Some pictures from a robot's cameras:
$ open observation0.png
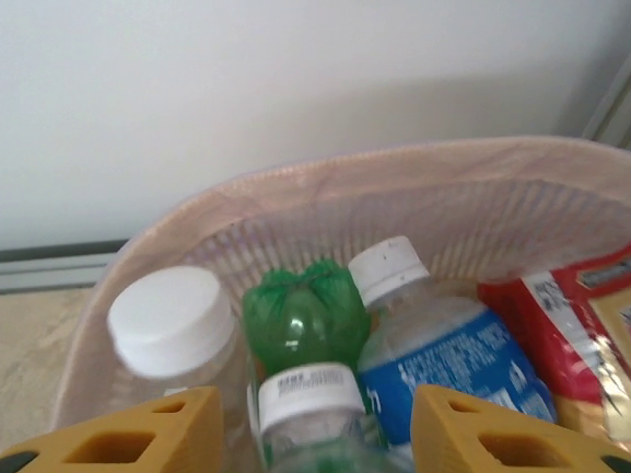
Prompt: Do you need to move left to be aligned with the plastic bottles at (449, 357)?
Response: No

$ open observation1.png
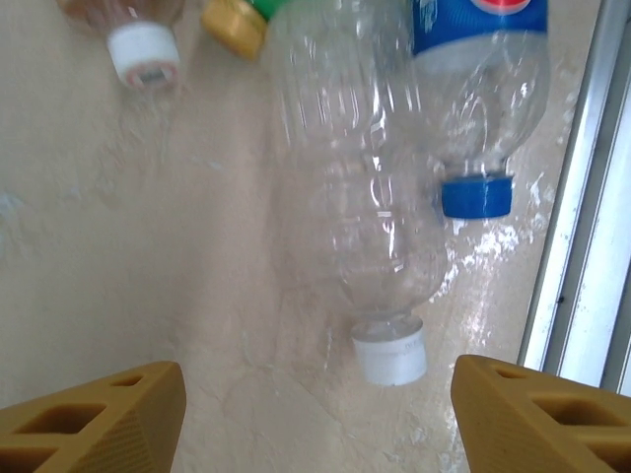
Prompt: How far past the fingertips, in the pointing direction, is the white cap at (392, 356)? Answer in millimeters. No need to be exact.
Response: 53 millimetres

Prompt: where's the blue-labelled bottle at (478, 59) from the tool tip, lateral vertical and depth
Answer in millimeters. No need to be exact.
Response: 65 millimetres right, 68 millimetres up, 97 millimetres forward

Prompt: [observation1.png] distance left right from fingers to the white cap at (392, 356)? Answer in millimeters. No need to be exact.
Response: 32 millimetres right

